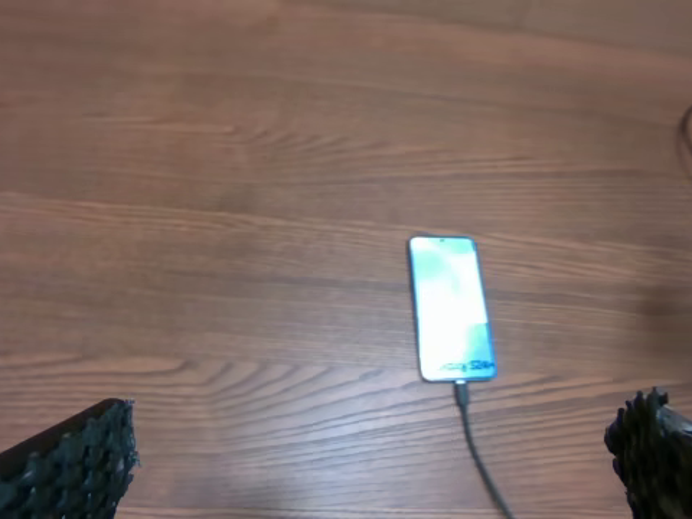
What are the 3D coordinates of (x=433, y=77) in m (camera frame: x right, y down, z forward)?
(0.121, -0.252, 0.643)

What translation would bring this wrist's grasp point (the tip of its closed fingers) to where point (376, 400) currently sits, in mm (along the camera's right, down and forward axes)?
(27, 98, 342)

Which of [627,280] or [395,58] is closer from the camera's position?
[627,280]

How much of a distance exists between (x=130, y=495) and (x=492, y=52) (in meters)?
0.739

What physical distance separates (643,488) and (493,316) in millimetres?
427

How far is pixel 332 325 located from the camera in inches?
18.32

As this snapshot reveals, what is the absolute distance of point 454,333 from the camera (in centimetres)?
46.9

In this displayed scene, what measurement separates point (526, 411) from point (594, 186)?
314mm

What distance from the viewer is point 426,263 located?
0.501 metres

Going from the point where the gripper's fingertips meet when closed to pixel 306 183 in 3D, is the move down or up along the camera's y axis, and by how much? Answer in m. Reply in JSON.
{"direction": "up", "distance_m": 0.120}

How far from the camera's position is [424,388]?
0.447 meters

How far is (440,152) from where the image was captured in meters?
0.583

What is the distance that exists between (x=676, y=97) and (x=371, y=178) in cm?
51.7

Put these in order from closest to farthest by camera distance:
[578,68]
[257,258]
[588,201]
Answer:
[257,258], [588,201], [578,68]

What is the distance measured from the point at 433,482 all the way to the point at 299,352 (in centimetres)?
16.8

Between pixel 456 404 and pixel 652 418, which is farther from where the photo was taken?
pixel 456 404

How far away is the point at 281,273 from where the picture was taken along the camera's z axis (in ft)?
1.587

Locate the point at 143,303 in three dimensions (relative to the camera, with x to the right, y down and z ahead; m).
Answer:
(-0.194, 0.042, 0.453)

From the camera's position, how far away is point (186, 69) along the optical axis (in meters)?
0.592

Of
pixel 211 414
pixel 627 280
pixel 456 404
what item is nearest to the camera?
pixel 211 414

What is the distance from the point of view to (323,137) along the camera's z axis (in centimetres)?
57.0

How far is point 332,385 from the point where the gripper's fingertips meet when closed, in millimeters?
354

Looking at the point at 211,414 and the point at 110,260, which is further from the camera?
the point at 110,260

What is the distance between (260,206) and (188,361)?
17.9 centimetres

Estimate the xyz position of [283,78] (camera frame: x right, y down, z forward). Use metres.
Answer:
(-0.080, -0.233, 0.605)

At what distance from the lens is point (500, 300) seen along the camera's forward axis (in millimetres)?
499

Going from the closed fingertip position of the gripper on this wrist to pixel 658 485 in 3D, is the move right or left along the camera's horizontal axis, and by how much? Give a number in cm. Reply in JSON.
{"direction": "right", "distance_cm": 4.9}
